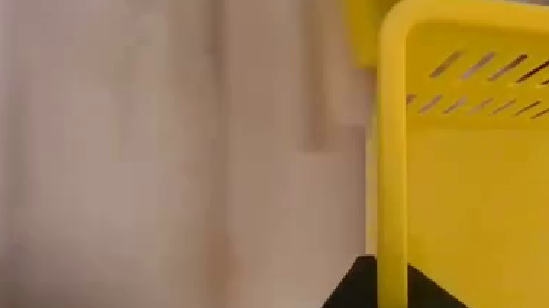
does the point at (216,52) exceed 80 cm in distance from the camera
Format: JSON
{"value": false}

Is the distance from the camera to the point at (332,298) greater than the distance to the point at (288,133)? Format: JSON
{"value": false}

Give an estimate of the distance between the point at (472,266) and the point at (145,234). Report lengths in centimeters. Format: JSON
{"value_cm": 23}

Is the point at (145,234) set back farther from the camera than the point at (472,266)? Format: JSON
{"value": true}

